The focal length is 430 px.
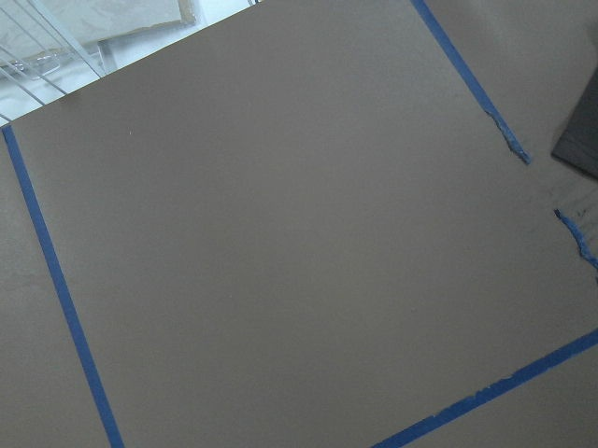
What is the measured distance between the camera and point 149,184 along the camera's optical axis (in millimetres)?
393

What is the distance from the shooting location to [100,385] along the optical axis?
0.359 metres

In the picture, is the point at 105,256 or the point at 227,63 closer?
the point at 105,256

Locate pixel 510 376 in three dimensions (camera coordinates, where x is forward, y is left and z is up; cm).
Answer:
(33.8, -16.4, -11.7)

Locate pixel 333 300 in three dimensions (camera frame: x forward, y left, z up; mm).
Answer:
(360, -28, -61)

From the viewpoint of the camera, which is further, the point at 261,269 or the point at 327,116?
the point at 327,116

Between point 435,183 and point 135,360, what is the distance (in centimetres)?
29.4

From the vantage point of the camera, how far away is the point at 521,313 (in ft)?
1.139

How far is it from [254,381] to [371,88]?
275 millimetres

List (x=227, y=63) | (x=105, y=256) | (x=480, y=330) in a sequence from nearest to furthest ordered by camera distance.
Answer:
1. (x=480, y=330)
2. (x=105, y=256)
3. (x=227, y=63)

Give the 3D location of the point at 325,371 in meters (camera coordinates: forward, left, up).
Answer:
(0.349, -0.021, -0.117)

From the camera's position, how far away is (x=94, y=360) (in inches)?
14.32

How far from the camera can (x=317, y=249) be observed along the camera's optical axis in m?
0.370

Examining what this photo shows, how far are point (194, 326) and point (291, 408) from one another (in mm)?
103

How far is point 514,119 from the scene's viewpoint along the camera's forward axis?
0.380 meters

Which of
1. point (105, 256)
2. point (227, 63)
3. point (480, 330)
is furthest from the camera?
point (227, 63)

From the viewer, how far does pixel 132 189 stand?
393 millimetres

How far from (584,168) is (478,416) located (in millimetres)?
224

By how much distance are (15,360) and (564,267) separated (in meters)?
0.464

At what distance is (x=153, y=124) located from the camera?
0.404 m

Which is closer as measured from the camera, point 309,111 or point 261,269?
point 261,269

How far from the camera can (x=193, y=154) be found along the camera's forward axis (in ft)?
1.297

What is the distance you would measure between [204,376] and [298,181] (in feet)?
0.597
